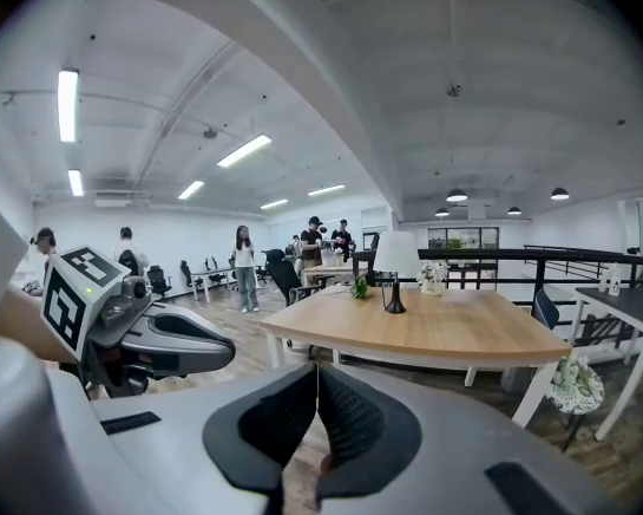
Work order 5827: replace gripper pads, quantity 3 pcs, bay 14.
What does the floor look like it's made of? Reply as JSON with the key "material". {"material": "wood or wood-look planks"}
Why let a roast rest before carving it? Resting lets the juices settle back into the meat so less runs out when you cut it.
how far away is the lamp at (x=395, y=269) from the camera in this shot roughly 72 cm
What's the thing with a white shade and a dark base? It's a table lamp.
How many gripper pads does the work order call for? It calls for 3 pcs of gripper pads.
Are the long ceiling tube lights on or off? Switched on.
